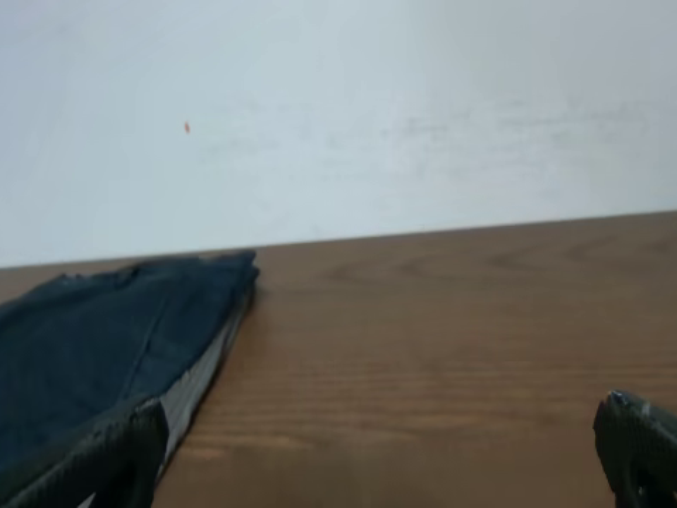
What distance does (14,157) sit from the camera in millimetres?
621

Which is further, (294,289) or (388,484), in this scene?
(294,289)

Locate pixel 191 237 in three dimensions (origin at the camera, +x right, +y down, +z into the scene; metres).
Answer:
(-0.202, -0.022, 0.656)

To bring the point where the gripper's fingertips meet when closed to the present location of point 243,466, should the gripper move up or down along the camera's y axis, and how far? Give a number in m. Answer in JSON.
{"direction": "down", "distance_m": 0.113}

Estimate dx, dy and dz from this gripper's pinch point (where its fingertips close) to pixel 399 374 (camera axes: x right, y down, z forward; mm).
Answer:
(44, 68, 289)

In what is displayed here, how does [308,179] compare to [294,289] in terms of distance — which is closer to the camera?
[294,289]

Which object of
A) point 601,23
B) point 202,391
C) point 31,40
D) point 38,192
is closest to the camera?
point 202,391

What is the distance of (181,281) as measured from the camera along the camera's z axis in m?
0.451

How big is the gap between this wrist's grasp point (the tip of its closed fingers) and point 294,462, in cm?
25.4

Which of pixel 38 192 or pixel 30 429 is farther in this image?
pixel 38 192

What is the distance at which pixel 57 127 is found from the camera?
602 millimetres

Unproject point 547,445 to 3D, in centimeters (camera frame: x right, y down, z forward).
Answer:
(14.4, 13.1, 30.0)

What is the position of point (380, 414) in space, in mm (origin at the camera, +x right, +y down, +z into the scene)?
(32, 122, 348)

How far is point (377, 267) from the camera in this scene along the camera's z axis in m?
0.557

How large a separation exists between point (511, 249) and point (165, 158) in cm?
45.5

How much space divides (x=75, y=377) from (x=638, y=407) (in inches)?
14.85

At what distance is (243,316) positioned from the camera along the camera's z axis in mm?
496

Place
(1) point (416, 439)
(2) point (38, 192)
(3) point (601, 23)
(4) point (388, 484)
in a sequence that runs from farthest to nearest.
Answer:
1. (2) point (38, 192)
2. (3) point (601, 23)
3. (1) point (416, 439)
4. (4) point (388, 484)

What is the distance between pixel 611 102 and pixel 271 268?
0.480 meters

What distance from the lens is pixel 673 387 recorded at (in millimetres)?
328

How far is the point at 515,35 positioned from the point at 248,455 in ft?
1.711

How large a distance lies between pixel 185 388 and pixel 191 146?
33.9 cm

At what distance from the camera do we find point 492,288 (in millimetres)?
484

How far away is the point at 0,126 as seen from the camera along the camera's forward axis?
0.605 metres

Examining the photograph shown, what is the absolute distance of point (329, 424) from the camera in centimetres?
34.7

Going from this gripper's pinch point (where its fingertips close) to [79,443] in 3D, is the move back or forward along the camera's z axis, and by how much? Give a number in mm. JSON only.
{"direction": "back", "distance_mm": 21}

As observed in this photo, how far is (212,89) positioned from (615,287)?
51.5 centimetres
